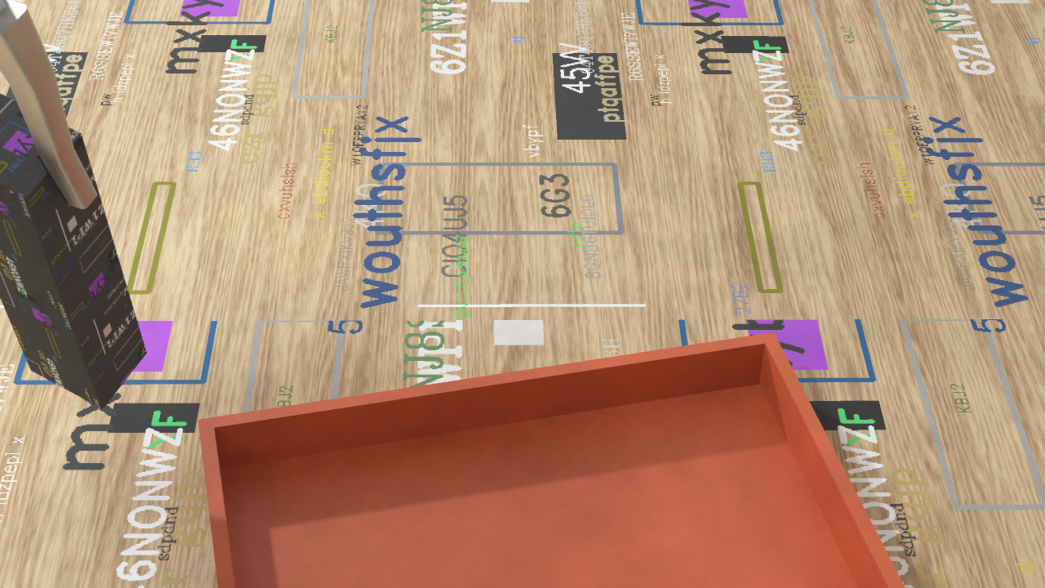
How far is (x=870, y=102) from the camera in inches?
44.73

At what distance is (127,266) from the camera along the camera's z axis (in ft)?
3.260

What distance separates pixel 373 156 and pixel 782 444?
35.1cm

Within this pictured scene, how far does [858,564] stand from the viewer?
31.83 inches

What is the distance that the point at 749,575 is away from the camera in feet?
2.683

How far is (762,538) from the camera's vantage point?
2.742ft

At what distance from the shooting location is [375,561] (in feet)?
2.694

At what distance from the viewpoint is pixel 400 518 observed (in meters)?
0.843

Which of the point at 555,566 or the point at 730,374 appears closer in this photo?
the point at 555,566

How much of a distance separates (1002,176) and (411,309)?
0.401m

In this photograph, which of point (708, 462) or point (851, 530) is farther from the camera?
point (708, 462)

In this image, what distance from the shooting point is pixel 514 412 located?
2.919ft

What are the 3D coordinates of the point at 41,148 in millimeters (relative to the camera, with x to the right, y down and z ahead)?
(-186, -56, 640)

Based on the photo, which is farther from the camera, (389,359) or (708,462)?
(389,359)

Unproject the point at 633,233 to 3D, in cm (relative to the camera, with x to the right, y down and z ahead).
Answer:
(6.9, -3.8, 102.5)

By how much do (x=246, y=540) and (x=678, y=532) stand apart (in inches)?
8.59

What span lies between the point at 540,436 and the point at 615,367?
0.055 m
